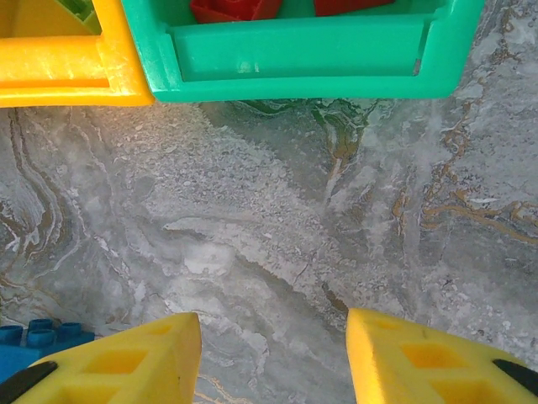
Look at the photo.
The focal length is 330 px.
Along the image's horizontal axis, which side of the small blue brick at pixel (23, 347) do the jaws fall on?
right
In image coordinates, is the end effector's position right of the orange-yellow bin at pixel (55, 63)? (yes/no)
yes
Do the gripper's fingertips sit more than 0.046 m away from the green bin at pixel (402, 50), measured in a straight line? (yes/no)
yes
